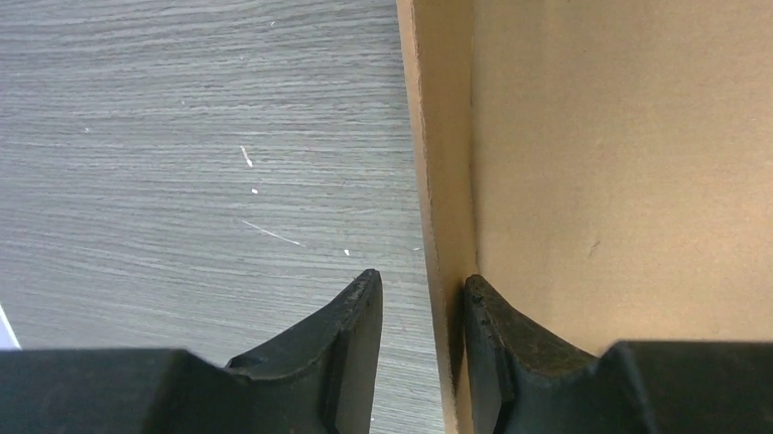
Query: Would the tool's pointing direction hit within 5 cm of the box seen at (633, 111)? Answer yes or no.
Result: No
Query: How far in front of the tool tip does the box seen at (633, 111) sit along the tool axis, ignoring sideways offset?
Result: 5.0 cm
